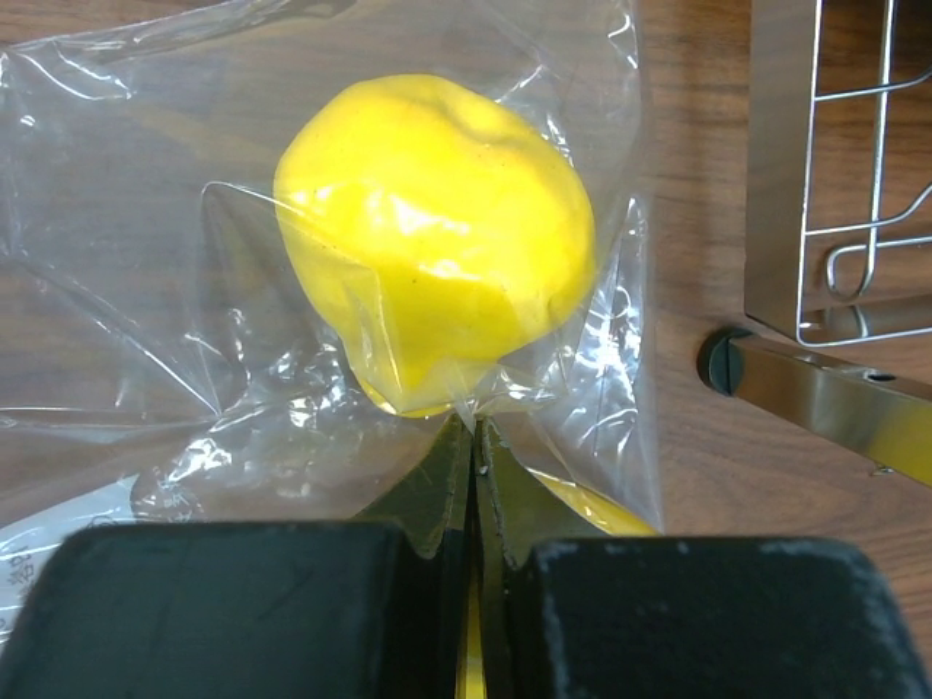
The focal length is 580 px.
**Question:** How wide do my fingers need to spread to hold the yellow fake fruit at (434, 222) in centimeters?
**Answer:** 6.9 cm.

**Question:** Give the depth of the yellow fake fruit at (434, 222) relative to the camera. Measure in centimeters.
**Answer:** 12.6 cm.

